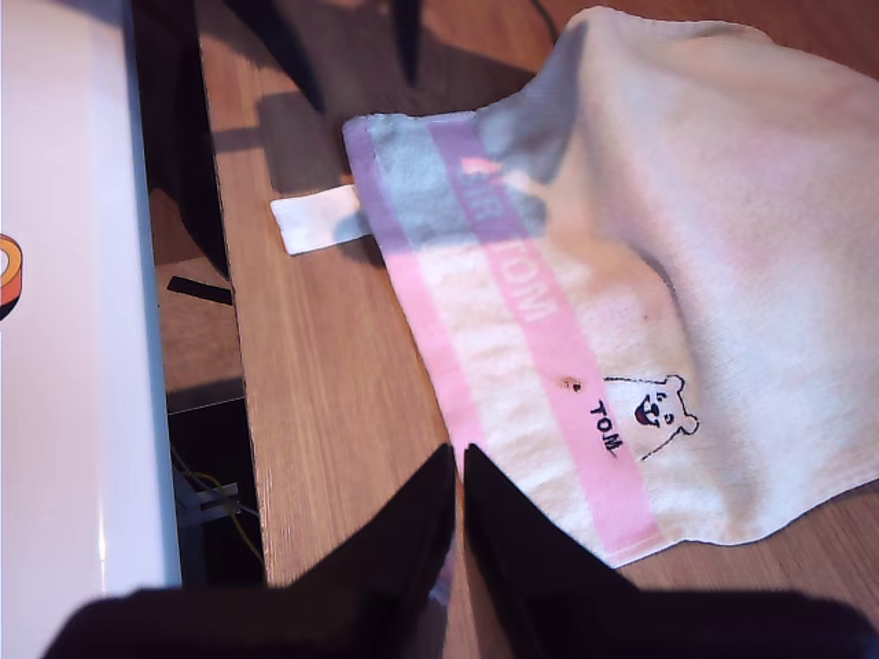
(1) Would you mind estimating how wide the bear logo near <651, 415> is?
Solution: around 0.030m
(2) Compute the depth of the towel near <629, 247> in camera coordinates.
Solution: around 0.267m
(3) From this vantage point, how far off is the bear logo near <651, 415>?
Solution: around 0.244m
